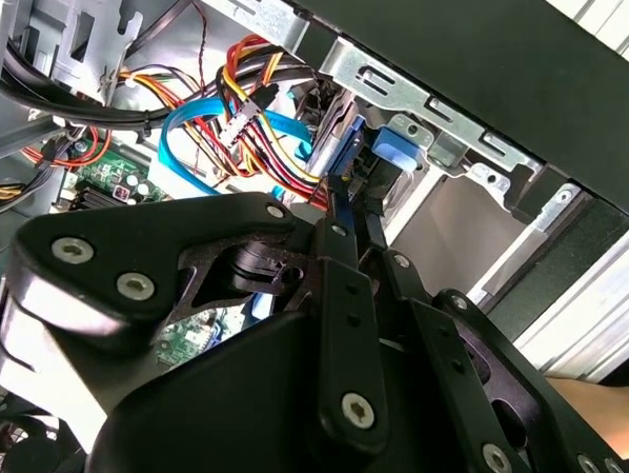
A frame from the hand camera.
Q: What's the camera's distance to the point at (245,258)?
A: Looks like 108 millimeters.
Q: Verify: the point at (539,467) has smaller depth from the camera than the point at (473,21). Answer yes or no.
A: yes
Q: Tell me how much more distant the point at (198,267) is than the point at (270,387).
A: Estimated 22 millimeters.
Q: Where along the depth axis is the point at (31,410), counting from the camera?
A: Its depth is about 355 millimeters.
Q: what depth is the point at (300,245) at
A: 115 millimeters or so.
Q: Taking depth into account, what's the distance between the point at (539,467) and the point at (300,245)?
A: It's about 73 millimeters.
